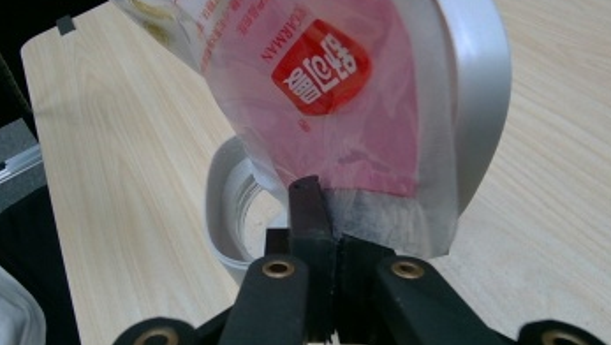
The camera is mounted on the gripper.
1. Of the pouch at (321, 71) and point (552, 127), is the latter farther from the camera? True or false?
True
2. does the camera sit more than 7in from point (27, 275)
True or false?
True
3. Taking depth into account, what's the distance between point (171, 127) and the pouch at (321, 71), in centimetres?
28.8cm
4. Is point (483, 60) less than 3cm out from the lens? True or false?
False
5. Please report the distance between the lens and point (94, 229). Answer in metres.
0.296m
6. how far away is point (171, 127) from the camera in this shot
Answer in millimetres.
351mm
